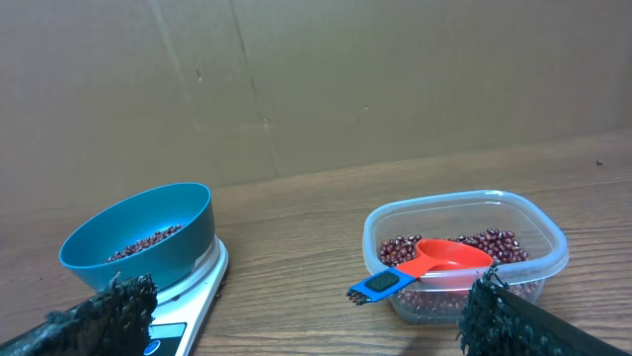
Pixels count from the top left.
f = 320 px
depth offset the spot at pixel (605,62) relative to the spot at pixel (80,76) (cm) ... -11.6
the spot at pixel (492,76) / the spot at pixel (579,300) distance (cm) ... 38.1
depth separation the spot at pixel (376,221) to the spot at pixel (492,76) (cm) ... 20.3
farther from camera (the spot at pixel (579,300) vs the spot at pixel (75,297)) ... spot at pixel (75,297)
